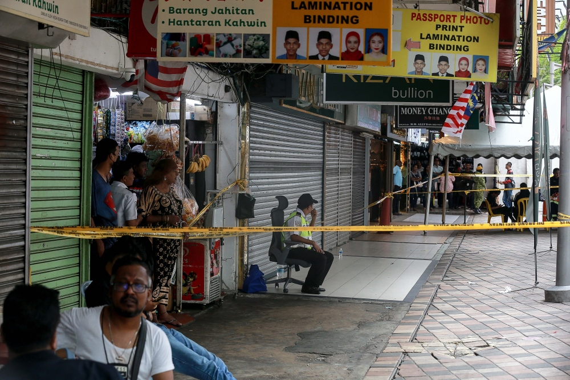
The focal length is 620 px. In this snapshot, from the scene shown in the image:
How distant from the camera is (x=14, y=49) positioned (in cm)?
507

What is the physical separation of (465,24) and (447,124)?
4.34 m

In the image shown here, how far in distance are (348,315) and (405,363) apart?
205 centimetres

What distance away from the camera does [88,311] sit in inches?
123

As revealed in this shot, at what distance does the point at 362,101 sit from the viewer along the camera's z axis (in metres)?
9.03

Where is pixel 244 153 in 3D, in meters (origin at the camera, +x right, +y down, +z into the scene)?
(-0.59, -0.53, 9.08)

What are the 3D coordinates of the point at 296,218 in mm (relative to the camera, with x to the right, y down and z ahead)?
(161, 418, 9039)

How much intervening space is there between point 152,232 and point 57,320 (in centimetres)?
384

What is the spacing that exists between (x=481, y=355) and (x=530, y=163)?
3156 centimetres

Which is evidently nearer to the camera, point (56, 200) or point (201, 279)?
point (56, 200)

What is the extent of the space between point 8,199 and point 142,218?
1.93 meters

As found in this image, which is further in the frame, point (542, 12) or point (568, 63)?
point (542, 12)

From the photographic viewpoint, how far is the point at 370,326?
290 inches

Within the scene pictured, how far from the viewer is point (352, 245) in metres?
15.4

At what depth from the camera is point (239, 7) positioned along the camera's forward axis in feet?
17.8

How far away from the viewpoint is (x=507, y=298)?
8.95m

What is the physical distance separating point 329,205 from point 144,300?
11475 mm

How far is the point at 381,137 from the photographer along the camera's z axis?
21.2 metres

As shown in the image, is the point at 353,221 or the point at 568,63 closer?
the point at 568,63

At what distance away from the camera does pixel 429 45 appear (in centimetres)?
770

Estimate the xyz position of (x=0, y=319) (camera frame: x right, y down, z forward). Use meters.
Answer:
(-1.94, 0.88, 4.24)

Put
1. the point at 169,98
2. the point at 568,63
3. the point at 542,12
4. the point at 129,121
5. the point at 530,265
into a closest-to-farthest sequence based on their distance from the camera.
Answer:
the point at 169,98
the point at 568,63
the point at 129,121
the point at 530,265
the point at 542,12

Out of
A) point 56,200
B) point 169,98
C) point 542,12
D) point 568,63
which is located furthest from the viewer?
point 542,12
